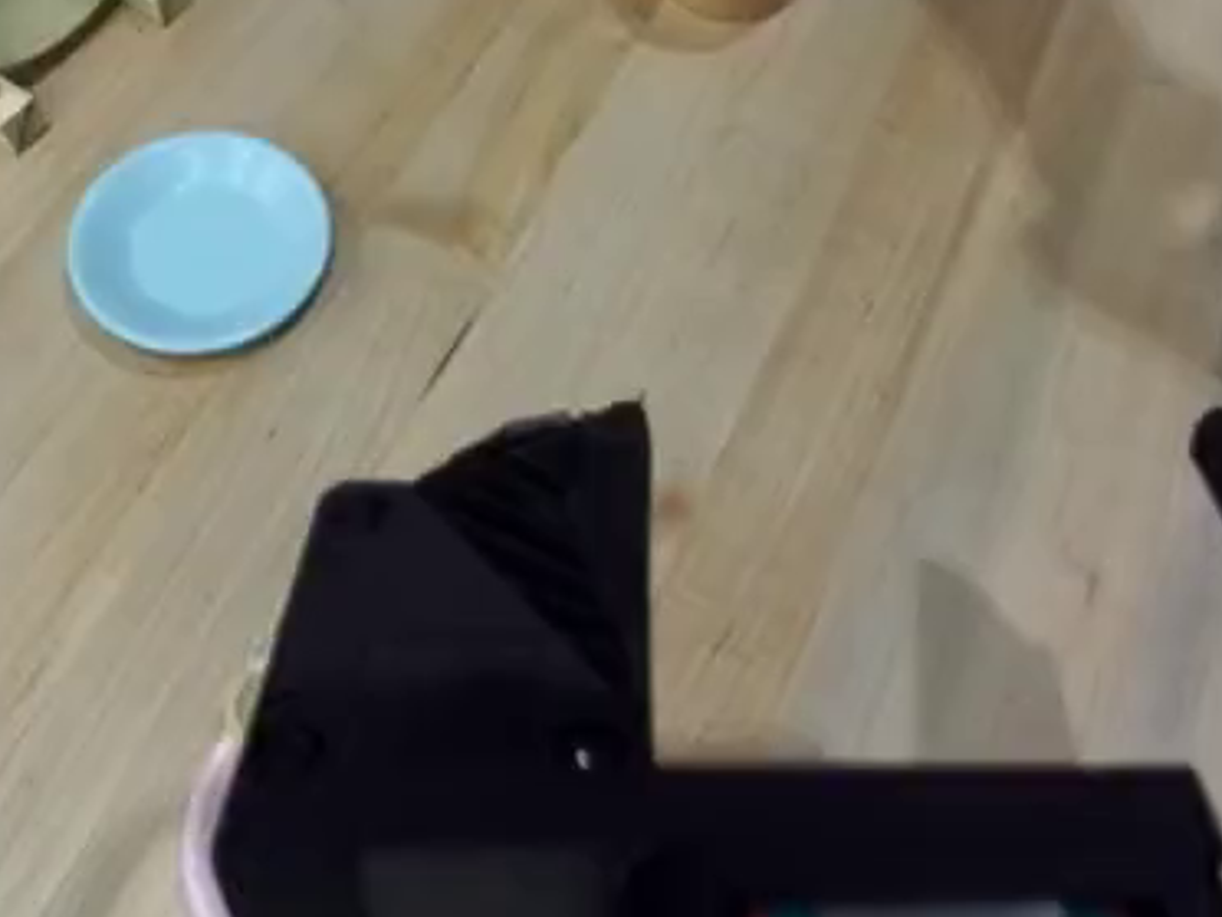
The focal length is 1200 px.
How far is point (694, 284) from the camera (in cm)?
39.2
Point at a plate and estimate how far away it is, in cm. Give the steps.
Location: (198, 241)
Endpoints: (70, 243), (330, 243)
Apparent span = 330 - 70 = 260 px
True span ≈ 7.7 cm
Depth = focal length · true span / apparent span = 1200 · 7.7 / 260 = 35.5 cm
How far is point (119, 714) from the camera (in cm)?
31.9
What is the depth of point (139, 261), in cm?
37.0
